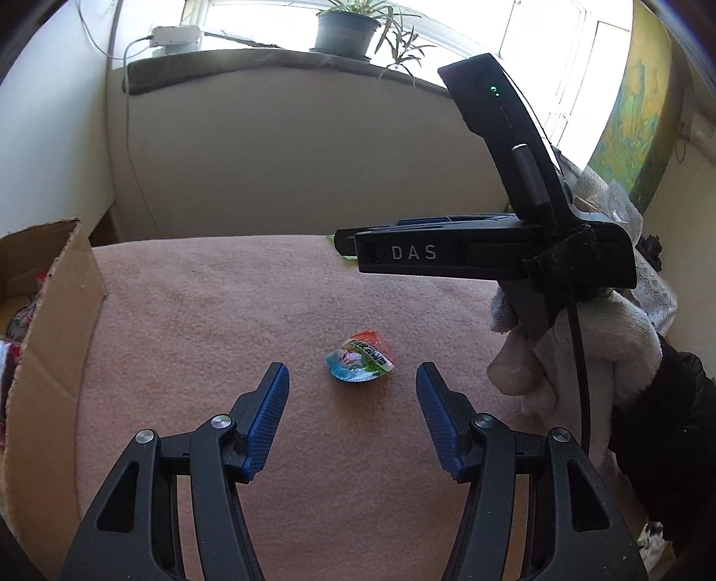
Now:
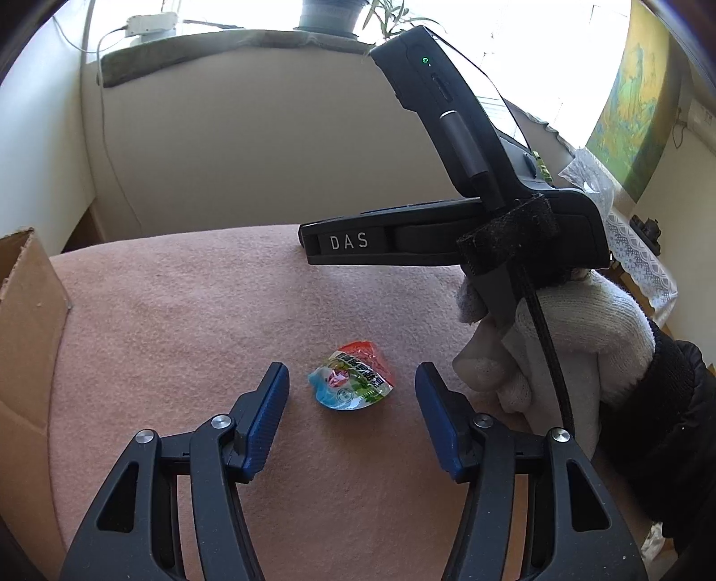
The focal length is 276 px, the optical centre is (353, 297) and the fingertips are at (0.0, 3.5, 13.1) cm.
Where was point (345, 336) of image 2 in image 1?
[356, 328]
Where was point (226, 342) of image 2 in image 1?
[255, 328]
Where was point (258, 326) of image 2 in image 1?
[283, 316]
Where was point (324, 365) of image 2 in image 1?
[338, 348]
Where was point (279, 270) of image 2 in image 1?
[300, 272]
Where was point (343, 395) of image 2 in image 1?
[354, 370]
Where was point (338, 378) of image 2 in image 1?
[350, 357]
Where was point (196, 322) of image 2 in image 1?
[229, 311]
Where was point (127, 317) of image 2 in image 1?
[165, 304]
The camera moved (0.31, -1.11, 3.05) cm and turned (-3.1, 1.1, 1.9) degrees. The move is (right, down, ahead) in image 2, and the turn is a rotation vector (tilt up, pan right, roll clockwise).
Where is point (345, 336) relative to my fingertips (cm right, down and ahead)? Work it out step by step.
In image 1: (356, 328)
Lens distortion: small
Corrected for the turn = (356, 328) rotated by (3.1, -1.1, -1.9) degrees = (351, 313)
Parallax in y = 313 - 336 = -23 px
Pixels from centre = 313 - 297 = 16 px
Depth = (focal length * move down - pixels from centre * move ahead) / parallax = (276 * (-1.11) - 16 * 3.05) / (-23) = (-306.36 - 48.8) / (-23) = -355.16 / (-23) = 15.4 cm
Right of the camera = (x - centre x) * depth / focal length = (345 - 353) * 15.4 / 276 = -0.4 cm
Down from the camera = (y - centre y) * depth / focal length = (336 - 297) * 15.4 / 276 = 2.2 cm
Offset = (right, down, depth) - fingertips = (-0.4, 2.2, 15.4) - (0.0, 3.5, 13.1) = (-0.4, -1.3, 2.3) cm
Between the fingers? no
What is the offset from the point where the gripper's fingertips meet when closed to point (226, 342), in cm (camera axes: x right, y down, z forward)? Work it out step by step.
In image 1: (255, 328)
Lens distortion: small
Corrected for the turn = (255, 328) rotated by (3.1, -1.1, -1.9) degrees = (250, 316)
Parallax in y = 316 - 342 = -26 px
Pixels from centre = 316 - 297 = 19 px
Depth = (focal length * move down - pixels from centre * move ahead) / parallax = (276 * (-1.11) - 19 * 3.05) / (-26) = (-306.36 - 57.95) / (-26) = -364.31 / (-26) = 14.0 cm
Right of the camera ≈ -7.0 cm
Down from the camera ≈ 2.5 cm
Offset = (right, down, depth) - fingertips = (-7.0, 2.5, 14.0) - (0.0, 3.5, 13.1) = (-7.0, -1.0, 0.9) cm
Between the fingers? no
